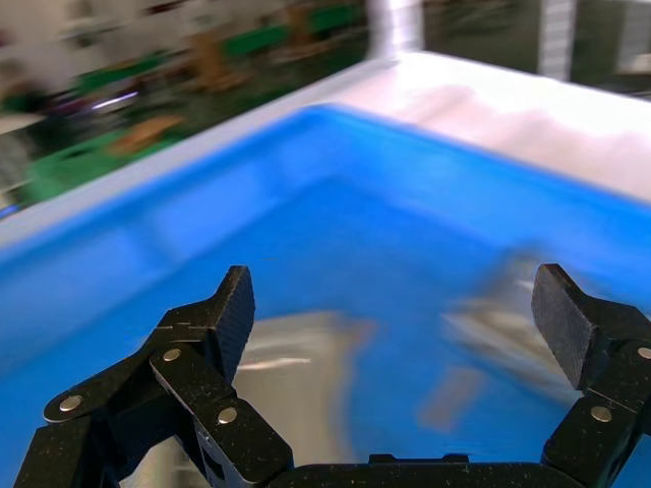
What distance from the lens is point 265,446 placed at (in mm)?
82

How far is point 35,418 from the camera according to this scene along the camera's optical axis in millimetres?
341

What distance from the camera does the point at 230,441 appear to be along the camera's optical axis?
83 mm

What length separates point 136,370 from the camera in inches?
4.23

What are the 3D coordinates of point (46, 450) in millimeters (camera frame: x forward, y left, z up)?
(84, 51, -38)

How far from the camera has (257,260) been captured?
43.6 centimetres

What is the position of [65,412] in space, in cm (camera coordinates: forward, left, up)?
(9.4, 5.3, -3.5)

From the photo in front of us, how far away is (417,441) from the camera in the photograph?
0.903ft

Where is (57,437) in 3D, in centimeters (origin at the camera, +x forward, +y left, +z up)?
(8.7, 5.1, -3.7)

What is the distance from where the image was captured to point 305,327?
0.36 meters

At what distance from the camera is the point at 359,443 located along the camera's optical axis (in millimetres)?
281

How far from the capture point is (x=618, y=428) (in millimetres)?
77
